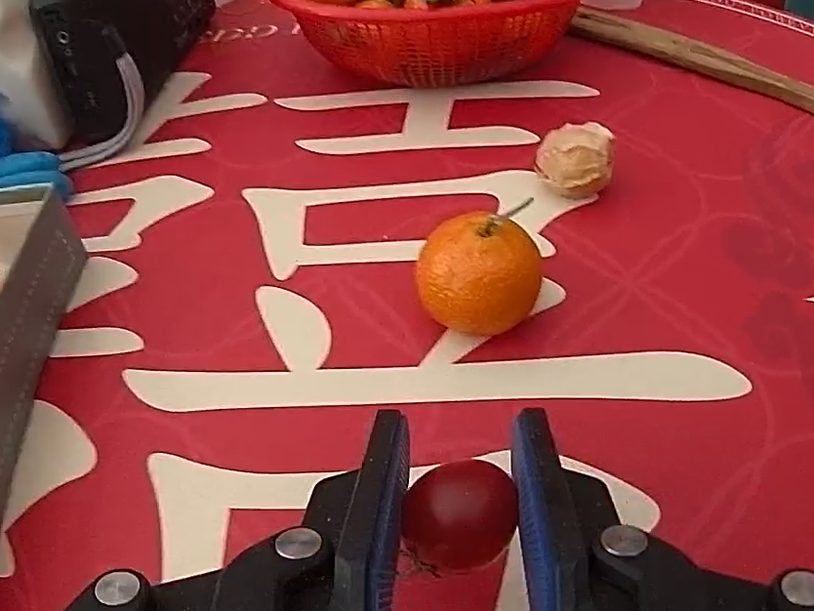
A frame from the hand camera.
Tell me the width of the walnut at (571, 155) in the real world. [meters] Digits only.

0.027

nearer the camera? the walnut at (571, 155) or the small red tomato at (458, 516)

small red tomato

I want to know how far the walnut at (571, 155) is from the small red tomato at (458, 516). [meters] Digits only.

0.137

